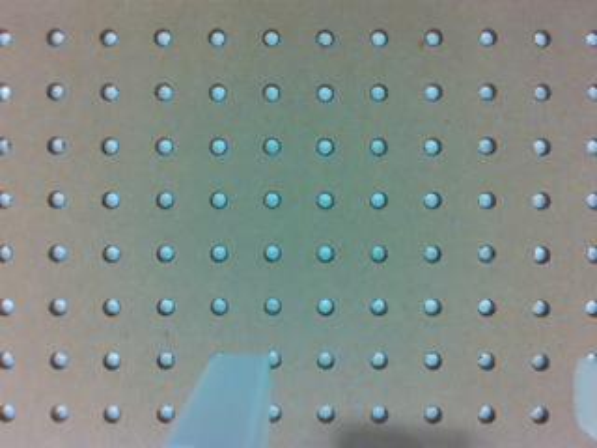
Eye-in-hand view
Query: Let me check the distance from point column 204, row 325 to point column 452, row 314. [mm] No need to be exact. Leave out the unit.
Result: 117
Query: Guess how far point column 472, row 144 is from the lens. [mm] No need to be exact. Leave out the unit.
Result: 266
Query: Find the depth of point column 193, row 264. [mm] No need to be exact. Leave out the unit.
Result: 270
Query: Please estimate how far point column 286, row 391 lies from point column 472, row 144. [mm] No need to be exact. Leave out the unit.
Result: 145
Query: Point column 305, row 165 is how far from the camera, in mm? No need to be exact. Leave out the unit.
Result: 268
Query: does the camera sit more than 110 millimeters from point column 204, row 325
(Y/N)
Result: Y
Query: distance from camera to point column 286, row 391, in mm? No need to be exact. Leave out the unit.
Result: 271
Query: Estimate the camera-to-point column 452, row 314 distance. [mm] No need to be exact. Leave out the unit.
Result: 269
